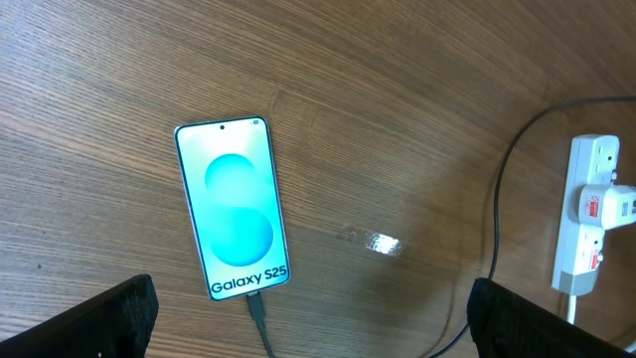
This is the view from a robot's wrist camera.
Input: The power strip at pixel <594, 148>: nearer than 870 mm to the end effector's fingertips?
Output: Yep.
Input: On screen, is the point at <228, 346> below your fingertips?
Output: Yep.
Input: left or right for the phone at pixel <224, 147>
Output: Left.
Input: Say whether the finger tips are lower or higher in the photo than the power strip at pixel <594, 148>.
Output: Lower.
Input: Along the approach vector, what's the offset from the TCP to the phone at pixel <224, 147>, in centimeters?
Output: About 16.3 cm.
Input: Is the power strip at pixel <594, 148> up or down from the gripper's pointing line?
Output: Down.
